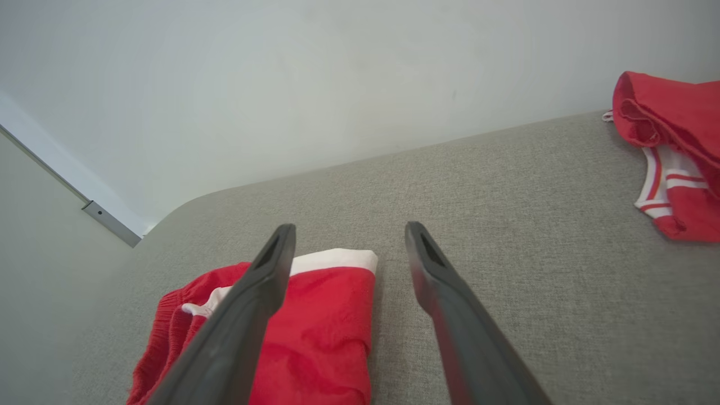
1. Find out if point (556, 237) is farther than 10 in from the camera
no
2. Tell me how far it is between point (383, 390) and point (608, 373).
3.4 in
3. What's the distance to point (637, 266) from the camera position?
4.7 in
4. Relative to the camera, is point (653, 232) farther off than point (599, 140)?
no
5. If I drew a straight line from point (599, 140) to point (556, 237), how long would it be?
3.7 in
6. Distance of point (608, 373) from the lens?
3.9 in
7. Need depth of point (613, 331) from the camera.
4.2 in
